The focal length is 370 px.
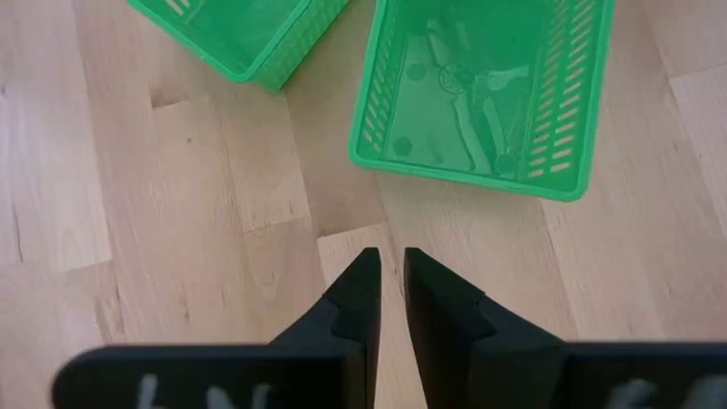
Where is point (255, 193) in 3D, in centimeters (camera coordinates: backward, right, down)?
(-24.0, -7.1, -0.7)

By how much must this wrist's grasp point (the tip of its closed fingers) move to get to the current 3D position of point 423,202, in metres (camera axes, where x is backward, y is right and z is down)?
(-0.121, 0.027, -0.019)

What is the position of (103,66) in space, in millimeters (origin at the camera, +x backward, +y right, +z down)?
(-256, -183, -97)

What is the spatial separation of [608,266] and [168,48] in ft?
1.050

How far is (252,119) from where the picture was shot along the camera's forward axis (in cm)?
24.4

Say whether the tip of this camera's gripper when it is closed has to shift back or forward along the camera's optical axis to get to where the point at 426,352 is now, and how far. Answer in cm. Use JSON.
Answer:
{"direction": "back", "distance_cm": 2.5}

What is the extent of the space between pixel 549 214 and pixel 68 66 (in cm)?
34.2

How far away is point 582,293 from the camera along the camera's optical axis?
0.217 metres

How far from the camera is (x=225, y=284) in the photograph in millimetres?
237

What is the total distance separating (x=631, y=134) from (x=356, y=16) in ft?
0.622

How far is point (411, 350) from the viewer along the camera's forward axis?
0.735 feet

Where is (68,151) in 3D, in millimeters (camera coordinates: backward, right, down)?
(-253, -205, -36)

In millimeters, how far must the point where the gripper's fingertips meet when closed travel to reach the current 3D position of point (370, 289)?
34

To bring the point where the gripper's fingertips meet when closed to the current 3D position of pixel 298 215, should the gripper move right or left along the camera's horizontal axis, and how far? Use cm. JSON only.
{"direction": "left", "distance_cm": 5.2}

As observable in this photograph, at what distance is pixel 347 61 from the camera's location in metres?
0.242

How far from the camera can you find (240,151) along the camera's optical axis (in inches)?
9.58

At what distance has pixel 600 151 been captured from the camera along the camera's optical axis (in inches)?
8.78

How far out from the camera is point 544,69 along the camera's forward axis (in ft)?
0.740

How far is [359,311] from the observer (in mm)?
67

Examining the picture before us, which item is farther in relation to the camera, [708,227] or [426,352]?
[708,227]

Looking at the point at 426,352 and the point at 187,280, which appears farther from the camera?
the point at 187,280

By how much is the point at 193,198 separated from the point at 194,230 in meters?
0.021

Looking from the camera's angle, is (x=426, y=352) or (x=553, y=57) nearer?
(x=426, y=352)

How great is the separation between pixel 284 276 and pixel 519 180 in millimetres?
159

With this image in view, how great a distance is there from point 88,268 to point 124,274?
0.026 m
